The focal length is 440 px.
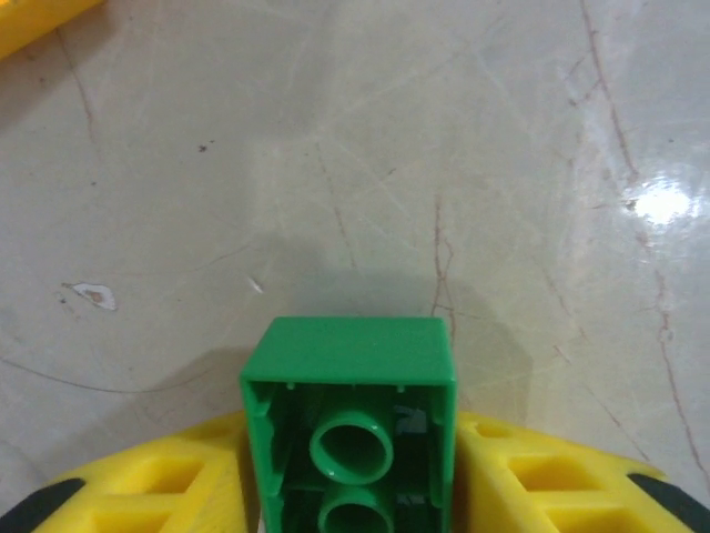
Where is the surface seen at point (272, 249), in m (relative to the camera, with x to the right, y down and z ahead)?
(-0.014, -0.004, 0.082)

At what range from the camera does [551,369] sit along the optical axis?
8.3 cm

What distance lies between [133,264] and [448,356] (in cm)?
6.3

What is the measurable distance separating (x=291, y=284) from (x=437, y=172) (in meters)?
0.034

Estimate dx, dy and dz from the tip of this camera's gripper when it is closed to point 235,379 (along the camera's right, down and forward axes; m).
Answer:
(-0.025, -0.011, 0.001)

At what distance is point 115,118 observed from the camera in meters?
0.077

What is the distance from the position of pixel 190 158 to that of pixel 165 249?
19 millimetres

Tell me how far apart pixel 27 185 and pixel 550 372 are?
0.354 feet

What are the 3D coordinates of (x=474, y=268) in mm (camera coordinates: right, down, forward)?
(23, 0, 79)

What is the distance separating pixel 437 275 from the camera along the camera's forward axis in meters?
0.080

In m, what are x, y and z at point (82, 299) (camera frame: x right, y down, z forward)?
(-0.056, 0.007, 0.091)

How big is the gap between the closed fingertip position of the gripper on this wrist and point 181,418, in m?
0.040

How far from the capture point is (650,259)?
2.92 inches

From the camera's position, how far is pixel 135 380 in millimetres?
97

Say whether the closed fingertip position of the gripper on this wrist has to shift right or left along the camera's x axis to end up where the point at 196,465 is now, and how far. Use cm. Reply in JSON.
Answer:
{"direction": "left", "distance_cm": 2.5}

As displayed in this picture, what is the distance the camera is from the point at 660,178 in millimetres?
70

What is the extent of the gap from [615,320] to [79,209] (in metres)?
0.103

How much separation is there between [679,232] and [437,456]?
0.182ft

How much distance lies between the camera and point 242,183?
0.257 feet

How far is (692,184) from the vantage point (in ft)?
0.227

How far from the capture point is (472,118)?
2.76 inches

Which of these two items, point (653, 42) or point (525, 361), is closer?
point (653, 42)
